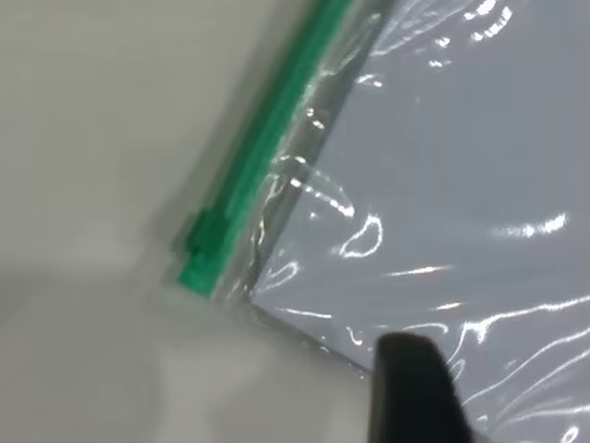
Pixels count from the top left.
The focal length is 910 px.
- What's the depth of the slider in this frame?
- 230 mm.
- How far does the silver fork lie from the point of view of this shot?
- I'd need a view that shows the silver fork, and this one doesn't.
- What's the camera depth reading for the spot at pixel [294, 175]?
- 241 mm.
